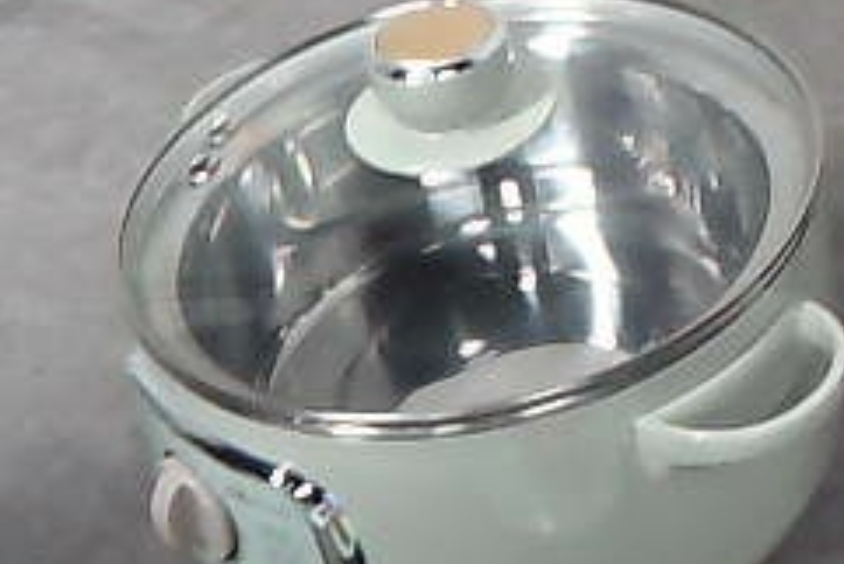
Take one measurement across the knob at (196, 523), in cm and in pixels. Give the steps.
Actual size ≈ 3.4 cm
Opposite edges: (155, 482), (229, 557)
Apparent size = sqrt((229 - 155)^2 + (557 - 482)^2) = 105 px
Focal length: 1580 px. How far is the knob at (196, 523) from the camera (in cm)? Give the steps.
Distance from the camera = focal length * actual size / apparent size = 1580 * 3.4 / 105 = 51.2 cm
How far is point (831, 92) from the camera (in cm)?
78.2
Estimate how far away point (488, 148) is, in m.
0.500
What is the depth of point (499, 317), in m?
0.643
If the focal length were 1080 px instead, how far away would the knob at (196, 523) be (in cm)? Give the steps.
Distance from the camera = focal length * actual size / apparent size = 1080 * 3.4 / 105 = 35.0 cm
